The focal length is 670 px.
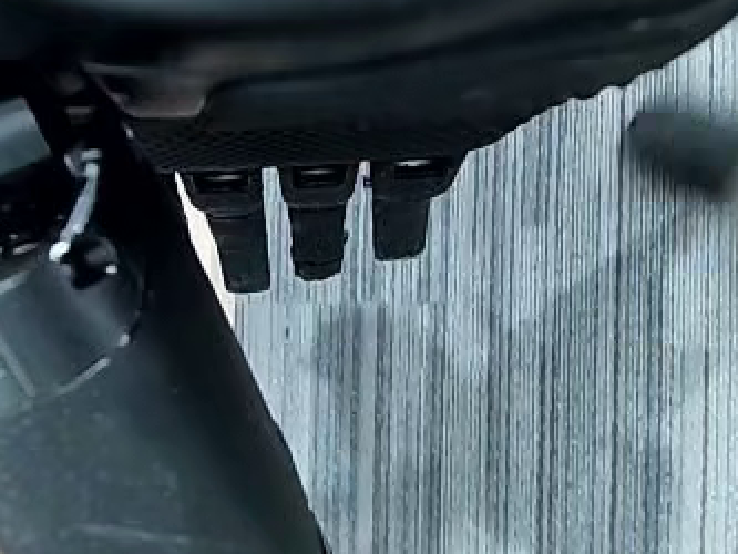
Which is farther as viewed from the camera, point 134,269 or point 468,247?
point 468,247

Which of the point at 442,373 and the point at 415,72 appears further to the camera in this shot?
the point at 442,373

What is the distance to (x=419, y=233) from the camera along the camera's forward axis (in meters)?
0.15

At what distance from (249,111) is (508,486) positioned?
59.7 centimetres

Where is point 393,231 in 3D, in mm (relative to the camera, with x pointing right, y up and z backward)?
(4, 10, -145)

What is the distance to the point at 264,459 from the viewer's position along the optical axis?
3.16 inches

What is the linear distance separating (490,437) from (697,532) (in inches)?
6.78

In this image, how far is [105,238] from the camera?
62 mm

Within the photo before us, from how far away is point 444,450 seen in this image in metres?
0.62

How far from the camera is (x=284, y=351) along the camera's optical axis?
656 millimetres

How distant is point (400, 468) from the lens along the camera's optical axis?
2.058 ft

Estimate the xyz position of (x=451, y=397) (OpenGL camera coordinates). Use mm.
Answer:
(73, -111, -627)

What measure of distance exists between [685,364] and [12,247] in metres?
0.62

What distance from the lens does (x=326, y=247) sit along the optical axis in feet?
0.46

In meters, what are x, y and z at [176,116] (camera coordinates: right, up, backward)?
(-0.019, 0.016, -0.064)

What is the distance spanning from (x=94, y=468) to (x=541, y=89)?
5.8 centimetres

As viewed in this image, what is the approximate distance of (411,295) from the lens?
25.29 inches

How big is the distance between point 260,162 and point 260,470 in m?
0.04

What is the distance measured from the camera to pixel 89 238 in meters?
0.06

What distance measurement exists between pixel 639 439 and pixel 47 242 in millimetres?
614

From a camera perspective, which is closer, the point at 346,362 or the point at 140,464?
the point at 140,464
